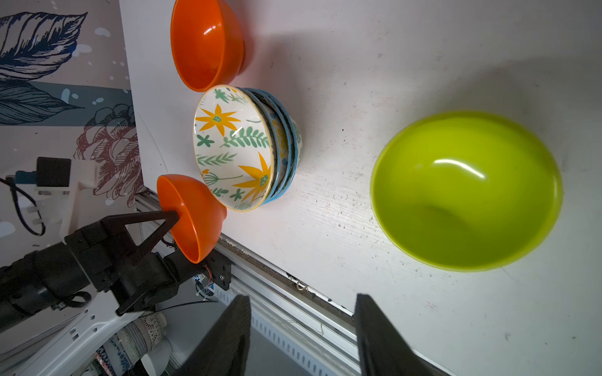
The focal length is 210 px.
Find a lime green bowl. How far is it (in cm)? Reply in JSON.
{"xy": [467, 185], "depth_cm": 18.2}
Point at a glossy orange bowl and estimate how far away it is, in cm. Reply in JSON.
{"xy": [208, 44], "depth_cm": 29.6}
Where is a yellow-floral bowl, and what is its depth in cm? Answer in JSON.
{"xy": [233, 138], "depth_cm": 26.3}
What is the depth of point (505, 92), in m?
0.166
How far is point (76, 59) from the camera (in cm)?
44.8
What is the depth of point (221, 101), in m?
0.222
